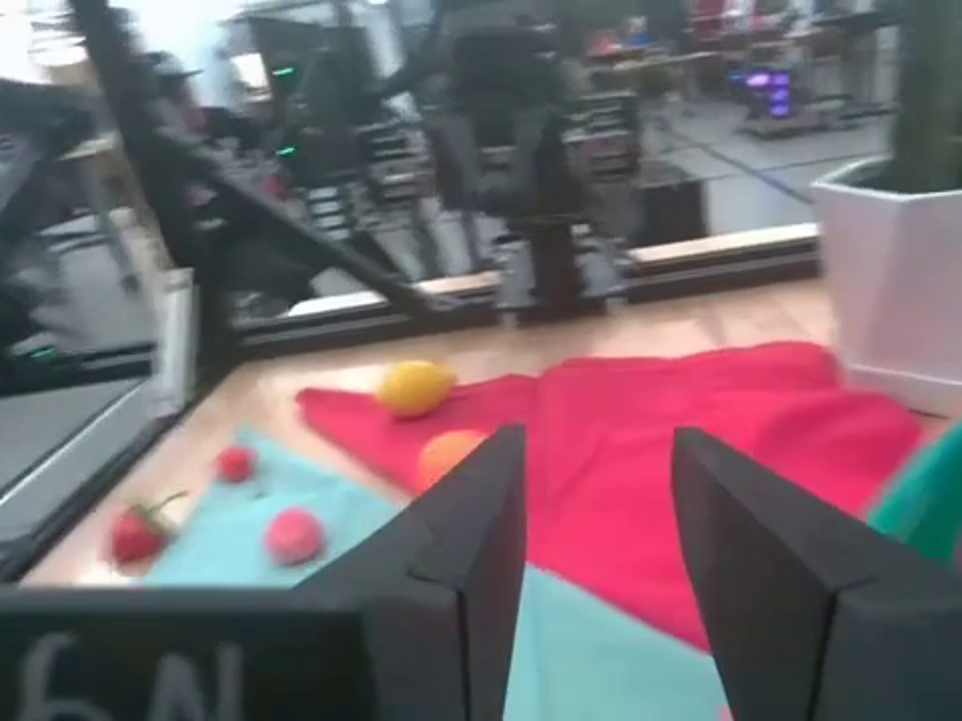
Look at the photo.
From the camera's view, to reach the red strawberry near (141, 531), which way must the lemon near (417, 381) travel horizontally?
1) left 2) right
1)
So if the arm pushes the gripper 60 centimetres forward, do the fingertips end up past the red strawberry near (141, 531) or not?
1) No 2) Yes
2)
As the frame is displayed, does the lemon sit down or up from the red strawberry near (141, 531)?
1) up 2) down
1)
